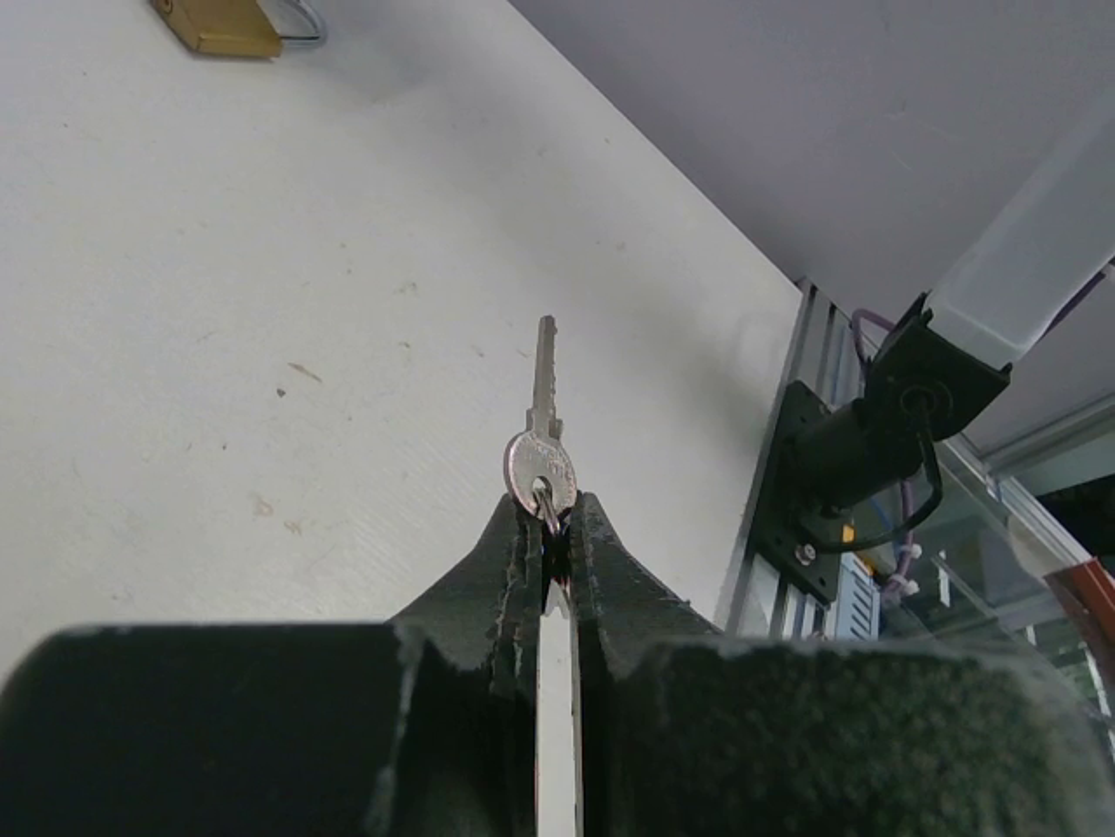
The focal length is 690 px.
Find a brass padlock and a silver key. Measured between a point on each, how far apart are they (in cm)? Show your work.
Brass padlock: pixel (215, 27), depth ≈ 35.2 cm
Silver key: pixel (535, 461), depth ≈ 12.8 cm
Difference across the image ≈ 27.7 cm
Depth difference = 35.2 - 12.8 = 22.4 cm
Total distance = √(difference across the image² + depth difference²) = √(27.7² + 22.4²) = 35.6 cm
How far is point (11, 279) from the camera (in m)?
0.241
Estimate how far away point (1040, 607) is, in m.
0.659
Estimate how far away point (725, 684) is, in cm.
3.3
